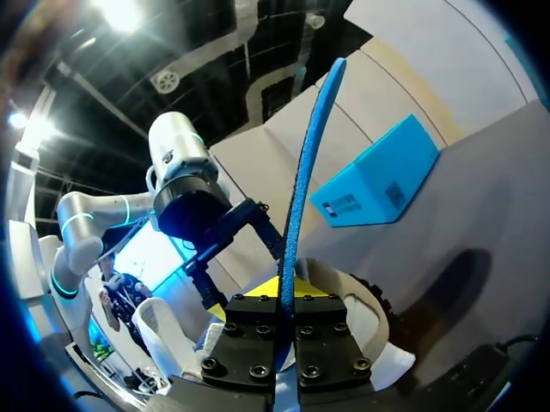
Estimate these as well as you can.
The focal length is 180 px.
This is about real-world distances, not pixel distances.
- Now find how far the spot at pixel x=385, y=322 is from the spot at pixel x=163, y=142.
- The distance is about 349 mm.
- Now find how far the spot at pixel x=436, y=169 is from the spot at pixel x=407, y=221.
- The distance is about 190 mm.
- Now find how far the spot at pixel x=332, y=236 is from the spot at pixel x=289, y=166.
- The distance is about 1441 mm.
- The spot at pixel x=163, y=142 is how far from the camera?
- Roughly 225 mm.
- Which one is more in the foreground, the spot at pixel x=332, y=236 or the spot at pixel x=436, y=169?
- The spot at pixel x=436, y=169 is closest.
